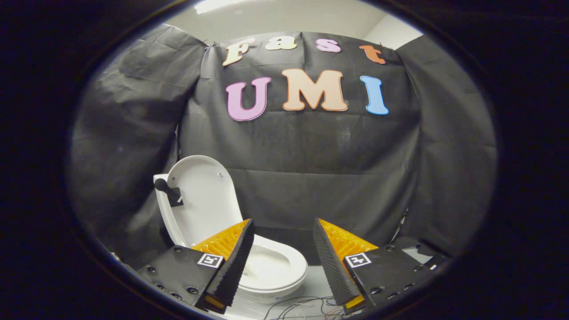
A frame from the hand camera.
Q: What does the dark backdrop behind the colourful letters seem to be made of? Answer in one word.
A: Fabric
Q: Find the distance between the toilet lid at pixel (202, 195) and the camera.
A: 0.507 meters
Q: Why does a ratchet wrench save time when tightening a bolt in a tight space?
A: It turns the bolt in one direction and swings back freely, so it needn't be lifted off and repositioned after each stroke.
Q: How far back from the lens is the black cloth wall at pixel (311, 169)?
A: 0.771 meters
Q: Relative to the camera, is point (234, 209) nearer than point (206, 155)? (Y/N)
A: Y
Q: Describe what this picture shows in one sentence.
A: A fisheye view shows two orange and black gripper fingers in front of a white toilet with its lid up, with colourful letters spelling "Fast UMI" on a black cloth backdrop.
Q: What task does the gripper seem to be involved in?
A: It seems to be working at a toilet, perhaps to lower or raise its lid.
